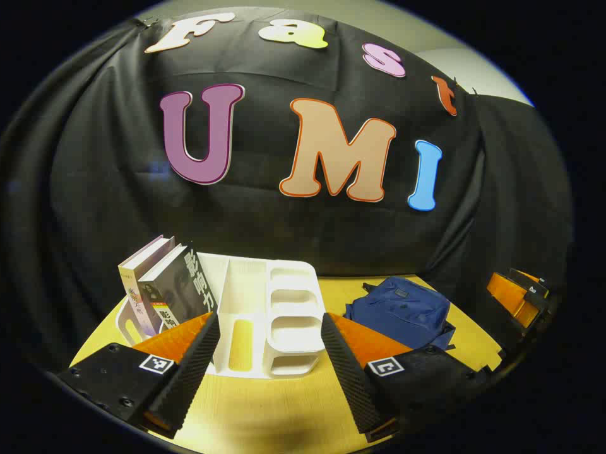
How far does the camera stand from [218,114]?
15.01 inches

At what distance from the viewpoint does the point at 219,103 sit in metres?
0.367

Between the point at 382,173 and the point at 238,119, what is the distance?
0.421 meters

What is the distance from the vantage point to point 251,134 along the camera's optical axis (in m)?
0.428

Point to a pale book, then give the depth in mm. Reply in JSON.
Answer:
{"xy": [134, 280], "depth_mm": 192}

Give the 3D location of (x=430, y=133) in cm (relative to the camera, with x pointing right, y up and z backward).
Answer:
(45.0, 35.5, -51.8)

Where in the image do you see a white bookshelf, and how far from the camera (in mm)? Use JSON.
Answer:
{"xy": [274, 316], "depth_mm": 285}

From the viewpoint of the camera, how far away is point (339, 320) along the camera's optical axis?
12.8cm

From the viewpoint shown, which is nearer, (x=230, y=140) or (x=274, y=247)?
(x=230, y=140)

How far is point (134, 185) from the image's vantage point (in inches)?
15.49

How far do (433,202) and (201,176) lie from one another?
0.758 m

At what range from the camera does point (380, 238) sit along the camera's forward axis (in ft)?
2.112

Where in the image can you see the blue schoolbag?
(401, 309)

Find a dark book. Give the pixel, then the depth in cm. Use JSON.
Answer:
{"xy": [179, 283], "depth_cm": 25.8}

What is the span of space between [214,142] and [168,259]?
1.080 feet

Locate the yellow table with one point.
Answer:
(261, 416)

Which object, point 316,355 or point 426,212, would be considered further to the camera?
point 426,212

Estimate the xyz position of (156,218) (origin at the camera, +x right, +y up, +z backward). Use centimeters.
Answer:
(-40.4, 3.0, -45.4)

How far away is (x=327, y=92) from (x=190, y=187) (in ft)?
1.495

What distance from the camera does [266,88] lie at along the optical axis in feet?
1.243

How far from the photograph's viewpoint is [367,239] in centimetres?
63.7
